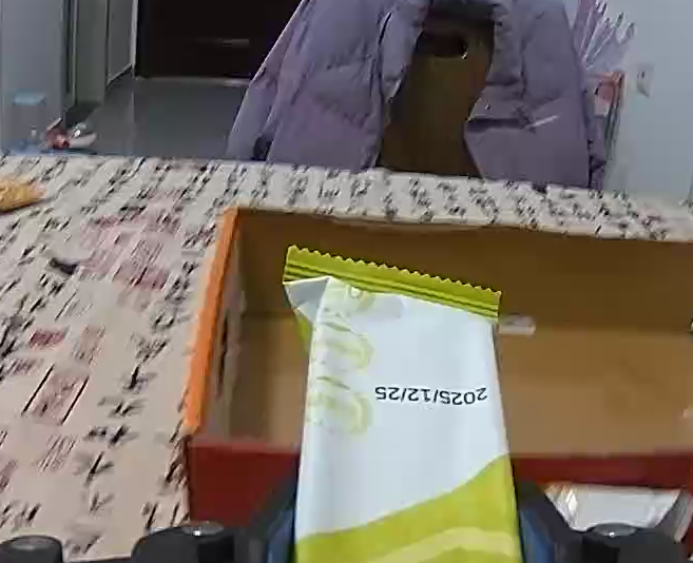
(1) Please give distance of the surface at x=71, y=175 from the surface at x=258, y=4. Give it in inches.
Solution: 164.4 inches
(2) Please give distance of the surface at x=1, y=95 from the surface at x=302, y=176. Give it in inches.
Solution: 90.5 inches
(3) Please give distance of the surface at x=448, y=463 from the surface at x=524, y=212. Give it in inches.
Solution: 23.4 inches
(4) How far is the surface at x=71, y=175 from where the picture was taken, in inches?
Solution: 27.2 inches
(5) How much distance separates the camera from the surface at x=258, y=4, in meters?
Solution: 4.549 meters
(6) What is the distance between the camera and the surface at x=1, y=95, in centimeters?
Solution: 260.0 centimeters
